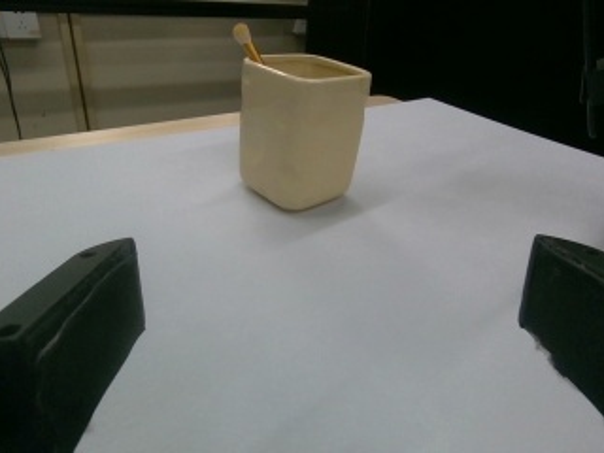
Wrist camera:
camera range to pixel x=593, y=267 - 70 millimetres
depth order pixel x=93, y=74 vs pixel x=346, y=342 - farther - pixel x=93, y=74
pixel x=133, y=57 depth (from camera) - 1404 millimetres
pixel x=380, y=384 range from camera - 212 millimetres
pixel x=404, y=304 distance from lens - 266 millimetres
